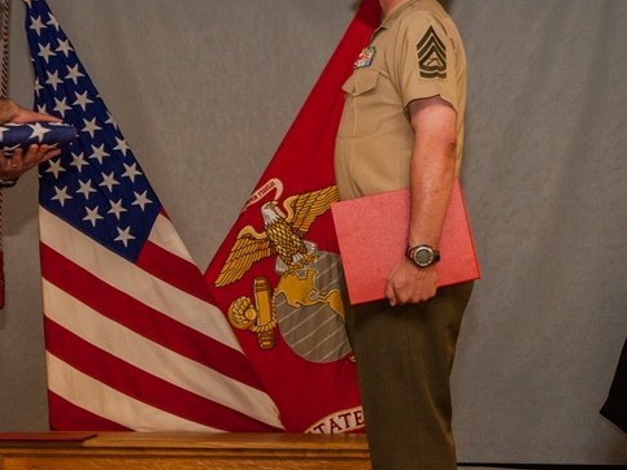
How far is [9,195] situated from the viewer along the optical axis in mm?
4789

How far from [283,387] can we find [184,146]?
4.40ft

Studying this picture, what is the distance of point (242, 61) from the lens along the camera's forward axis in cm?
492

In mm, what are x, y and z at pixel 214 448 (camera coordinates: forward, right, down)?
(3302, -286, 618)

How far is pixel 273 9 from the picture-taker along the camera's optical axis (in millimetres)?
4922

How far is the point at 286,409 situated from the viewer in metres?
3.94

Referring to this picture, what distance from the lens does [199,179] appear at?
489 centimetres

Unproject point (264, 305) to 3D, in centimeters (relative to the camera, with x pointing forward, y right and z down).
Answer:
(422, -18, 26)

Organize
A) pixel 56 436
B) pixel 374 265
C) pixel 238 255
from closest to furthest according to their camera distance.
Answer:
pixel 374 265
pixel 56 436
pixel 238 255

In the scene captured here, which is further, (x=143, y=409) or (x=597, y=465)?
(x=597, y=465)

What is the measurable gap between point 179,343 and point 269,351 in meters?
0.49

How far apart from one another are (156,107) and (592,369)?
2169 millimetres

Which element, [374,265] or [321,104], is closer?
[374,265]

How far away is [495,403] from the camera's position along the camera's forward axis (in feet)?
15.9

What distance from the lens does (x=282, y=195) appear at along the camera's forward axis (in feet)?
14.5

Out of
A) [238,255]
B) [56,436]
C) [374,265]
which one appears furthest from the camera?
[238,255]

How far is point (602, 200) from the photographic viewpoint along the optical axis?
4.89m

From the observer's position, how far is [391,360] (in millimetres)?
2314

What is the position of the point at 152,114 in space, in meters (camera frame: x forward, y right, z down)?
(4.89, -0.69, -0.51)

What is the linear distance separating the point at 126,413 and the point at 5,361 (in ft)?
4.32

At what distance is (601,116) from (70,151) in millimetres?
2292

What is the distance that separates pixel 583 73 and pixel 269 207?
154 centimetres
